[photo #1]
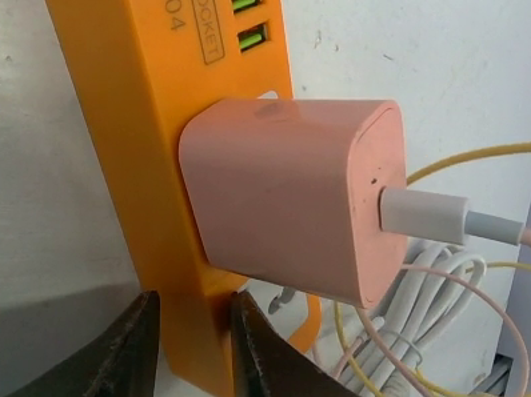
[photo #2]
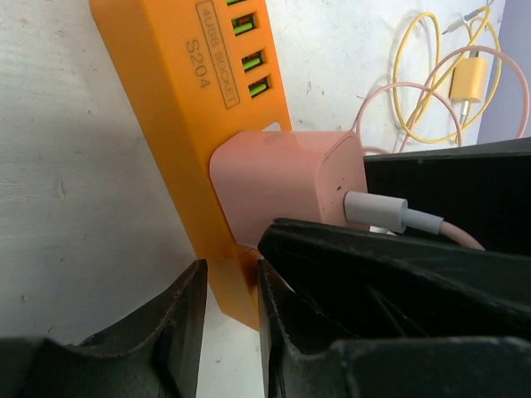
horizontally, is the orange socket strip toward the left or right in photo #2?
left
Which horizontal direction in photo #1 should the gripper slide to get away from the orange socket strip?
right
